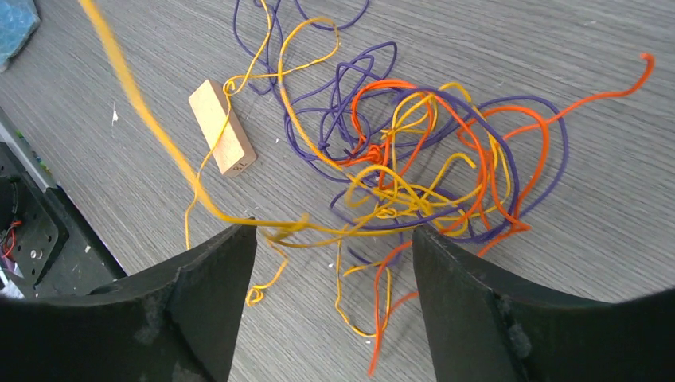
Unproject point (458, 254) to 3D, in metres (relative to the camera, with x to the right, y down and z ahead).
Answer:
(0.037, 0.019, 0.107)

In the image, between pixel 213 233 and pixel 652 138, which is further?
pixel 213 233

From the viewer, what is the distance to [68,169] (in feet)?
1.17

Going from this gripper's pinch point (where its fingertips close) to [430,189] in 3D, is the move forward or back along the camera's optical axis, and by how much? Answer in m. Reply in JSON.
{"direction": "forward", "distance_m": 0.042}

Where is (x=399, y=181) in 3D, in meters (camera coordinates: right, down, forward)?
(0.033, -0.006, 0.193)

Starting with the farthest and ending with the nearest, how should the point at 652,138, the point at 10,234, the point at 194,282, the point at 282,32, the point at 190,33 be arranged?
1. the point at 10,234
2. the point at 190,33
3. the point at 282,32
4. the point at 652,138
5. the point at 194,282

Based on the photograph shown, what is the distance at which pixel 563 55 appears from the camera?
17.4 centimetres

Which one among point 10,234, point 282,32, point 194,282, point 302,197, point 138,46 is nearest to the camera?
point 194,282

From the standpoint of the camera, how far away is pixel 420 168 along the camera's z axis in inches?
7.81

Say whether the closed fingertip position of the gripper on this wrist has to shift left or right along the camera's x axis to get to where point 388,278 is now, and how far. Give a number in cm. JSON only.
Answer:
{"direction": "right", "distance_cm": 3.1}

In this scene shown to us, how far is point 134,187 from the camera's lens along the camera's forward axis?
0.31 m

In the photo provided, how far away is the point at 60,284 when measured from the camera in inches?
13.18

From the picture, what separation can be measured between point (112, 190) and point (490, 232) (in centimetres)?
32.5

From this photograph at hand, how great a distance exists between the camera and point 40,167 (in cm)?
38.7

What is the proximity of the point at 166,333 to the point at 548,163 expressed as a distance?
17.8 centimetres

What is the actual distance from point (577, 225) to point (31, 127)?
21.22 inches

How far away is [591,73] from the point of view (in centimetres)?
16.8

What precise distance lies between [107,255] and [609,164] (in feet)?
1.25

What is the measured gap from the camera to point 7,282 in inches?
14.82

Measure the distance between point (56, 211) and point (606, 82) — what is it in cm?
46.8

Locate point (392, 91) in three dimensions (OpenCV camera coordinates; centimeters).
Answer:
(3.3, -6.2, 21.1)

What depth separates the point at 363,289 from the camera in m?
0.20

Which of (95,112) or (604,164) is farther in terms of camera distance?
(95,112)

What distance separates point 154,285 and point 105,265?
29.2 cm

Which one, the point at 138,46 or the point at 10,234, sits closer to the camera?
the point at 138,46

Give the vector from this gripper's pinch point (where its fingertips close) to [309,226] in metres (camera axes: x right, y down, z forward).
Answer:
(-0.016, 0.005, 0.071)

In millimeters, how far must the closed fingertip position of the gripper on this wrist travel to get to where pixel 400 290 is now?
71
